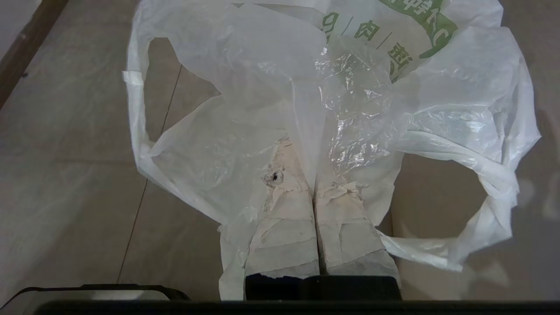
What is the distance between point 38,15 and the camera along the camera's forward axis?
1077 millimetres

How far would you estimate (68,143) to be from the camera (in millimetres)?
872

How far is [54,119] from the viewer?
920mm

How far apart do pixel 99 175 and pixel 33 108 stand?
1.300 ft

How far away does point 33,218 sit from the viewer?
30.26 inches

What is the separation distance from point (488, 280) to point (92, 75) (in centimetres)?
132.5

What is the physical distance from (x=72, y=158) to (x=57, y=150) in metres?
0.065

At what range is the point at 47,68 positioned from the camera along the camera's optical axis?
1.029 meters

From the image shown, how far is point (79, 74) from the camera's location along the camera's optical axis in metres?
1.004

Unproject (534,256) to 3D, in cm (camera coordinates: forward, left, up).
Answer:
(63.9, -59.1, -22.8)

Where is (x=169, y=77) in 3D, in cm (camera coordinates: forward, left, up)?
(97.0, 37.8, 27.6)

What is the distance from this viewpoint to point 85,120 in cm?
90.9

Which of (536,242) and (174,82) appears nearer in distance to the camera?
(536,242)

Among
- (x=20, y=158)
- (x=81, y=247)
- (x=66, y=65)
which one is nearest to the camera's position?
(x=81, y=247)

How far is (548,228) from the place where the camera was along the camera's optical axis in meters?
0.664

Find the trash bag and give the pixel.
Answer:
[262,88]

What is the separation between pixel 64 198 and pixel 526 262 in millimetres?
1191

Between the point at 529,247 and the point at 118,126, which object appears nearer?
the point at 529,247
